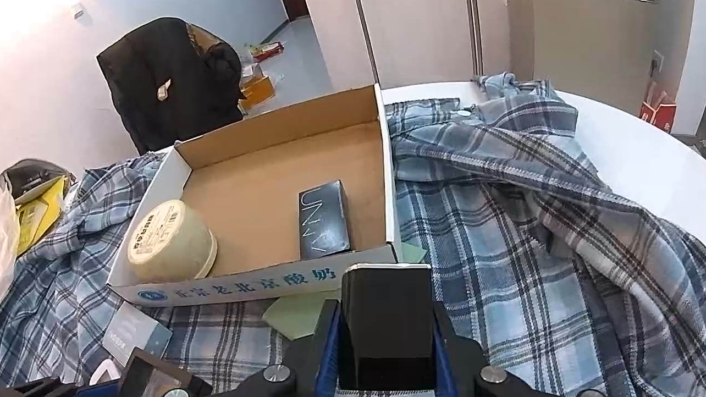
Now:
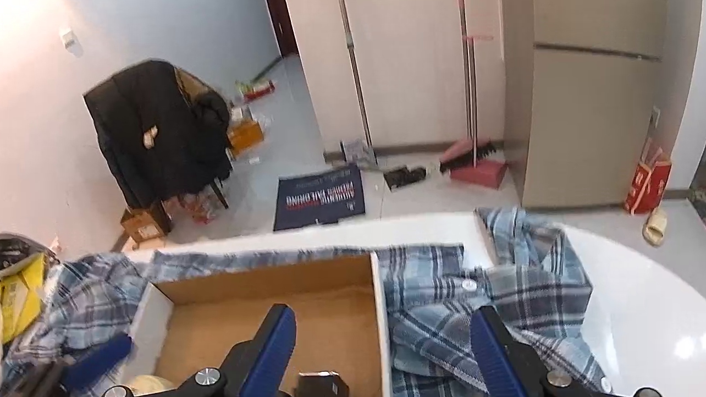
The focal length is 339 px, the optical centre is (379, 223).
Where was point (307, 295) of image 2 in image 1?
[316, 136]
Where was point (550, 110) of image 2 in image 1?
[552, 46]
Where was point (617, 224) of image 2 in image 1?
hidden
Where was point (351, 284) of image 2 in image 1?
[357, 123]
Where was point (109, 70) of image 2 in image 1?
[119, 34]
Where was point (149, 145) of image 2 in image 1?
[163, 97]
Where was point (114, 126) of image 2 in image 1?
[127, 83]
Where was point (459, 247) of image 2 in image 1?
[456, 98]
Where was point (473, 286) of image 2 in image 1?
[467, 114]
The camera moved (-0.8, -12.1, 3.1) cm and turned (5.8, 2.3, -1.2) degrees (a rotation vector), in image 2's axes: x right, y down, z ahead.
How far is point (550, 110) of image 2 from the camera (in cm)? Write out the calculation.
Match in image 1: (552, 46)
Lens distortion: too large to triangulate
Depth ≈ 101.5 cm
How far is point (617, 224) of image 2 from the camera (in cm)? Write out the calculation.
Match in image 1: hidden, so can't triangulate
Depth ≈ 121.8 cm
